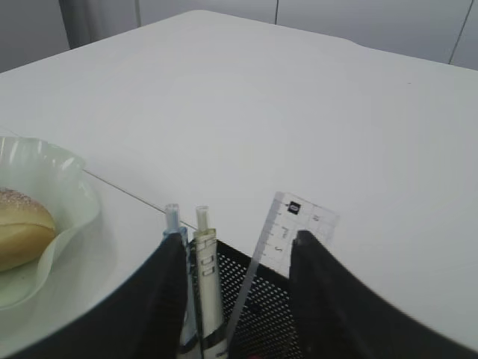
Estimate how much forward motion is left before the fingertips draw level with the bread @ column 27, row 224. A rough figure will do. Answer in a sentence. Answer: To be level with the bread @ column 27, row 224, the gripper must still advance 13 cm.
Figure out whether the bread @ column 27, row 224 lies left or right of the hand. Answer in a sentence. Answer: Relative to the end effector, the bread @ column 27, row 224 falls on the left.
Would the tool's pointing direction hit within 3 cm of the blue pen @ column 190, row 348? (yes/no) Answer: no
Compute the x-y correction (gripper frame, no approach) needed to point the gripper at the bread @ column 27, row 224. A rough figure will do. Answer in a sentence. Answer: In the gripper's frame, pointing the fingers straight at the bread @ column 27, row 224 calls for a shift of 15 cm left and 8 cm down.
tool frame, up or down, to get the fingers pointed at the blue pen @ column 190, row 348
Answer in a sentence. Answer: To aim directly at the blue pen @ column 190, row 348, the end effector must shift, in its own frame, down.
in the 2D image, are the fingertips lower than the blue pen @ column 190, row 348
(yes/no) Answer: No.
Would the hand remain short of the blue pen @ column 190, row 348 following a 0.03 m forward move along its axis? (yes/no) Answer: no
